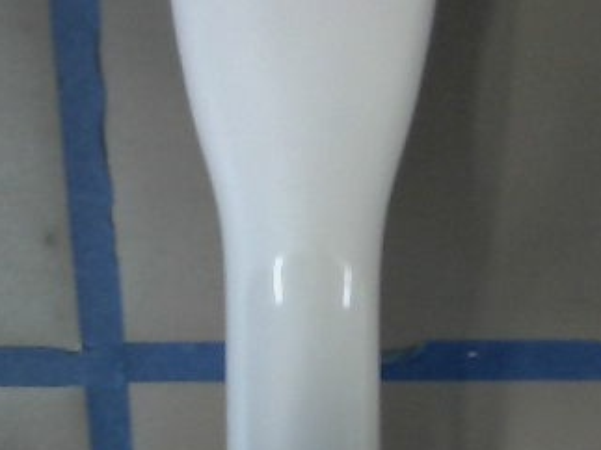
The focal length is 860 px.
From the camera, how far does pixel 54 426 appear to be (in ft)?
0.631

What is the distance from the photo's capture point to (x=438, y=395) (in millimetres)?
192

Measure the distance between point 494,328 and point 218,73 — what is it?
9.6cm

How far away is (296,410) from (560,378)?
0.306ft

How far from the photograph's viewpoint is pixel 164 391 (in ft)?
0.623

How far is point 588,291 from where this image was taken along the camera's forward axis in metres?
0.186

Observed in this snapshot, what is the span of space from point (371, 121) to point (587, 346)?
0.313 feet

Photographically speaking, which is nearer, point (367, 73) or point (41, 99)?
point (367, 73)

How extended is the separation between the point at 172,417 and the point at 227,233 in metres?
0.082

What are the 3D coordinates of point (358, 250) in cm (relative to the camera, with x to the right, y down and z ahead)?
(0.8, 0.4, 12.1)

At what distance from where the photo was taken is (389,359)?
0.621ft

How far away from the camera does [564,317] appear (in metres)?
0.187

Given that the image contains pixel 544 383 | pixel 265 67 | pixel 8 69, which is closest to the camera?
pixel 265 67

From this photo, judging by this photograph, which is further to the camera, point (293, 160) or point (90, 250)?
point (90, 250)

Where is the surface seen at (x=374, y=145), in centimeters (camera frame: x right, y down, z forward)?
(1.0, -1.1, 12.1)

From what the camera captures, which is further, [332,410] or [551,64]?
[551,64]

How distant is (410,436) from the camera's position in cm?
19.5

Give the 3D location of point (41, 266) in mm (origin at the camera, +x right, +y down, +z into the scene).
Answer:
(-56, 9, 182)

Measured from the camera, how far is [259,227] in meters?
0.120

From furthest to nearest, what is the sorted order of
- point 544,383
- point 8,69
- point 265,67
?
point 544,383 → point 8,69 → point 265,67

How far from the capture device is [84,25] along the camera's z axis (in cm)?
16.8

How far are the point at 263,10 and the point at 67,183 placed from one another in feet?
0.250
